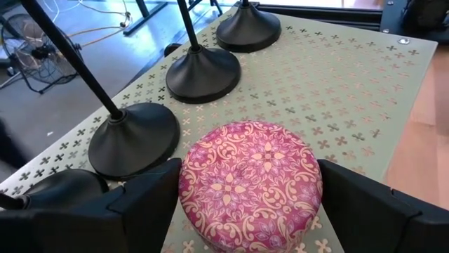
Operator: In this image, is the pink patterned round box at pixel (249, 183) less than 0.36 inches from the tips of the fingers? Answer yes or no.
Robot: No
